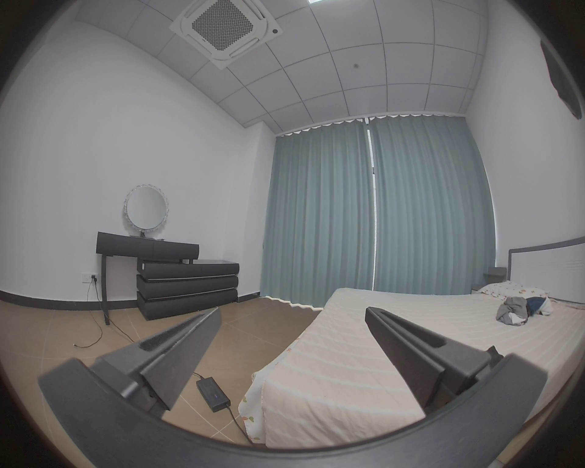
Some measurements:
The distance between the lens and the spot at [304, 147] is 2.5 m.
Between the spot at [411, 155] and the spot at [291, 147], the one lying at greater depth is the spot at [291, 147].
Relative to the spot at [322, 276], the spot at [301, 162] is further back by 0.4 m.
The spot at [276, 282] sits 2.4 m from the camera.
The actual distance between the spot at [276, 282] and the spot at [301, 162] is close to 2.0 m.
